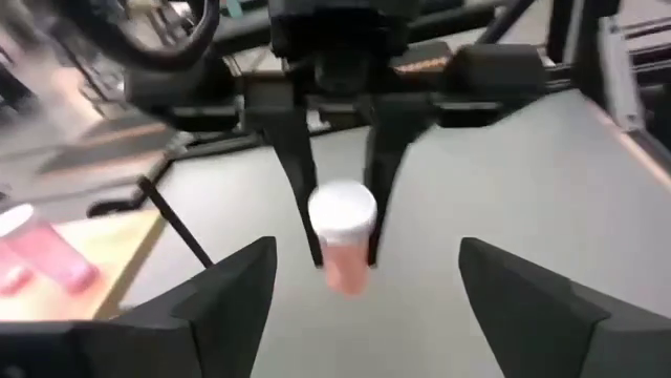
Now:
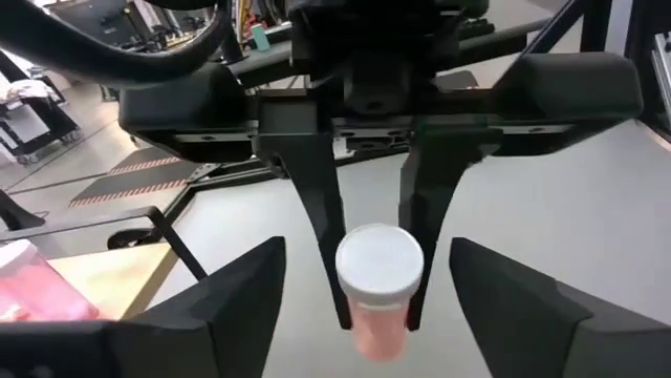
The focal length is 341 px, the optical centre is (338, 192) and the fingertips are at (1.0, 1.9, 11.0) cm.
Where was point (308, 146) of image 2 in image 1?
[286, 119]
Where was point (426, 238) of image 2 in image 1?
[380, 194]
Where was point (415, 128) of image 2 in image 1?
[374, 104]
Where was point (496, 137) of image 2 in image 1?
[438, 111]
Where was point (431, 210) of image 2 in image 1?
[386, 173]
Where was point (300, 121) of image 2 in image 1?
[279, 98]
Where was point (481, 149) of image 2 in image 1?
[426, 121]
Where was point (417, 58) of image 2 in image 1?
[374, 48]
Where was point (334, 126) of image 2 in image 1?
[308, 102]
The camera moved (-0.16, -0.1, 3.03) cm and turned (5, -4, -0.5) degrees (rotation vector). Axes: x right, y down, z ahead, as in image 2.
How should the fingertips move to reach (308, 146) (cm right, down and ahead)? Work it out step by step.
Match in image 1: (286, 119)
Lens distortion: small
Corrected for the turn = (286, 119) rotated by (-5, 4, 0.5) degrees = (311, 150)
Shift in y = 150 - 146 = 4 px, too small to triangulate
Estimated depth: about 12.2 cm
Right of the camera = (x - centre x) * depth / focal length = (308 - 338) * 12.2 / 341 = -1.1 cm
Down from the camera = (y - centre y) * depth / focal length = (146 - 192) * 12.2 / 341 = -1.6 cm
Offset = (right, down, depth) - fingertips = (-1.1, -1.6, 12.2) - (1.0, 1.9, 11.0) = (-2.1, -3.5, 1.2) cm
Would closing now pinch that exact spot? no
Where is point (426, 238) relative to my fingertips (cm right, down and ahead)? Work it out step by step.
Match in image 1: (380, 194)
Lens distortion: small
Corrected for the turn = (380, 194) rotated by (-5, 4, 0.5) degrees = (405, 225)
Shift in x = 405 - 426 = -21 px
Pixels from centre = 405 - 338 = 67 px
Depth = (focal length * move right - pixels from centre * move ahead) / shift = (341 * (-0.16) - 67 * 3.03) / (-21) = (-54.56 - 203.01) / (-21) = -257.57 / (-21) = 12.3 cm
Right of the camera = (x - centre x) * depth / focal length = (426 - 338) * 12.3 / 341 = 3.2 cm
Down from the camera = (y - centre y) * depth / focal length = (238 - 192) * 12.3 / 341 = 1.7 cm
Offset = (right, down, depth) - fingertips = (3.2, 1.7, 12.3) - (1.0, 1.9, 11.0) = (2.2, -0.2, 1.3) cm
Would closing now pinch that exact spot? maybe
